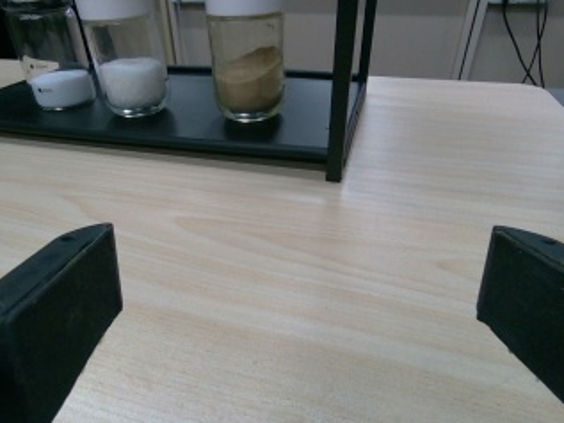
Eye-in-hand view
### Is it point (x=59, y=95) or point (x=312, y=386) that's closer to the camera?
Point (x=312, y=386)

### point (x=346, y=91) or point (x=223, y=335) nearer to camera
Point (x=223, y=335)

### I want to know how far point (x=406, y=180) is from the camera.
About 10.5 in

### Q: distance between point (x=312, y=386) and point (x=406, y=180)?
About 6.6 in

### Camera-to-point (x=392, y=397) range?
About 5.4 in

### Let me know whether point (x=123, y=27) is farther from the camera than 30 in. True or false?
False

